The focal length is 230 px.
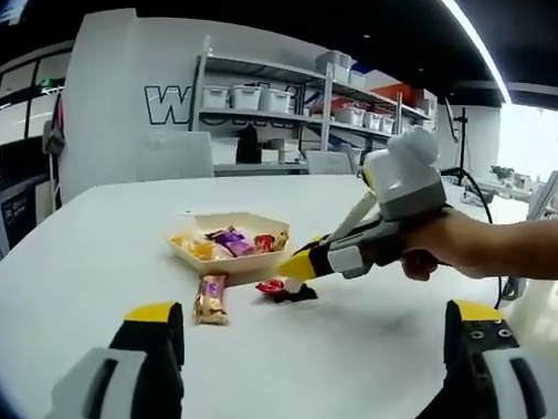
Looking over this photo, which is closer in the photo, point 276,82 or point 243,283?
point 243,283

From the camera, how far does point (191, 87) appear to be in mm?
2387

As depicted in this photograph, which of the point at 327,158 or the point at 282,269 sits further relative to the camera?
the point at 327,158

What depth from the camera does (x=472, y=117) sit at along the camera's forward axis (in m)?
3.693

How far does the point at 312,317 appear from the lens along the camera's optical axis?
0.766 ft

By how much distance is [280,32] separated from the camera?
8.657ft

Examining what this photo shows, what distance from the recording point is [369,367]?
0.159 metres

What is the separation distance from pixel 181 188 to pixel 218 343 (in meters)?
0.795

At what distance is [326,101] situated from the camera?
2.551 m

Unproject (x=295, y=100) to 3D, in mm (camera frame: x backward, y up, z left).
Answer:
(-2999, 1521, -196)

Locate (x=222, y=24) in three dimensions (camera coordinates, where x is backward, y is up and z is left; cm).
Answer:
(-228.8, 237.5, 84.7)

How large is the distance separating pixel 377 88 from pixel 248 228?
424.7 cm

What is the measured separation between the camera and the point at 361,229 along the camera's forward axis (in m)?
0.230

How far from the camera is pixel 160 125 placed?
7.652 feet

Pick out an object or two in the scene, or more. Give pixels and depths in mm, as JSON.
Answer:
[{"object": "packet", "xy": [274, 287], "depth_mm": 265}, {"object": "round table", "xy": [319, 368], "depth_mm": 165}]

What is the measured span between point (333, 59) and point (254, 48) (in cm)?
106.2

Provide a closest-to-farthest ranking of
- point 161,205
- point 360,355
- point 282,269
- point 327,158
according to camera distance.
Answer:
point 360,355
point 282,269
point 161,205
point 327,158

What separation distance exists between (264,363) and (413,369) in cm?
13.3
